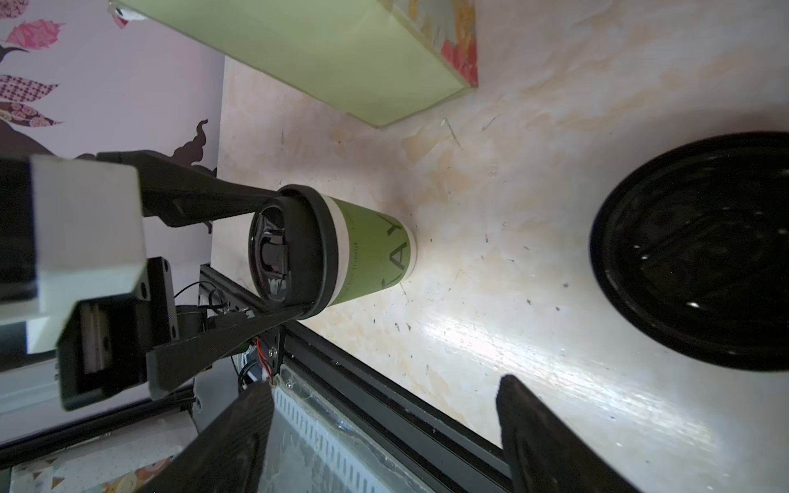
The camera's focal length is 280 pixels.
Are both of these false from the camera's view: 'the loose black lid @ (x=700, y=256) is left of the gripper' and 'the gripper is right of the loose black lid @ (x=700, y=256)'?
(a) no (b) yes
(b)
Splitting the picture with one vertical line so the loose black lid @ (x=700, y=256) and the takeout coffee @ (x=367, y=256) land on different sides, which side gets the loose black lid @ (x=700, y=256): right or left?
(a) right (b) left
(a)
